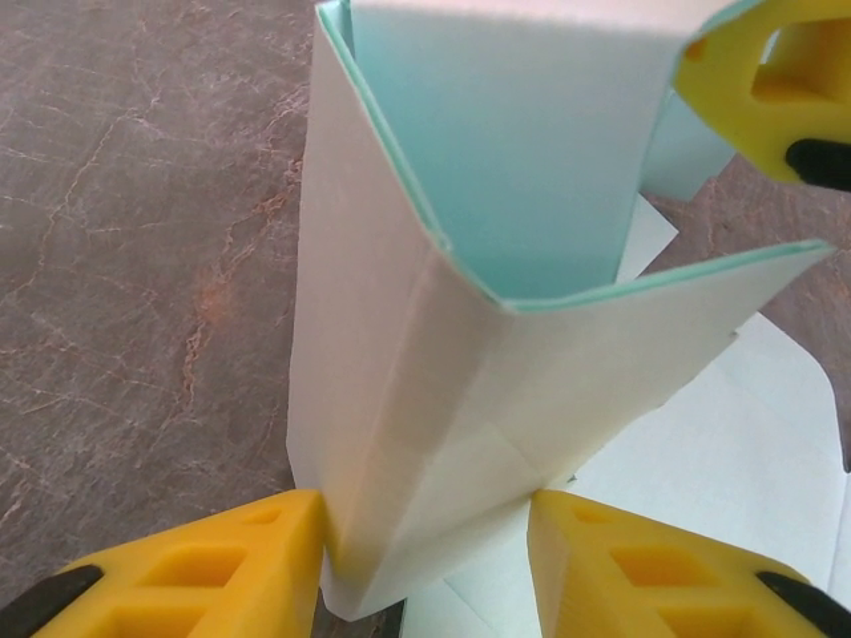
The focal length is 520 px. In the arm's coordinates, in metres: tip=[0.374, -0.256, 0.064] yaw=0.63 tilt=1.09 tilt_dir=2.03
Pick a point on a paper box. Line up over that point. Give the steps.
Paper box: pixel (399, 399)
Spot straight below the gripper: (425, 513)
Gap right in the picture ≈ -0.016 m
Gap up in the picture ≈ 0.000 m
Picture right, in the arm's axes = (cos(yaw), sin(yaw)) = (cos(0.63), sin(0.63)) = (0.808, 0.589)
Picture up, in the arm's axes = (-sin(yaw), cos(yaw)) = (-0.589, 0.808)
Move = gap right · picture right + gap up · picture up = -0.016 · (0.808, 0.589) + 0.000 · (-0.589, 0.808) = (-0.013, -0.009) m
Goal = tip + move = (0.374, -0.256) + (-0.013, -0.009) = (0.361, -0.265) m
Distance to move = √((-0.013)² + (-0.009)²) = 0.016 m
Lined up before the move (within 0.02 m)? 0.016 < 0.02, so yes
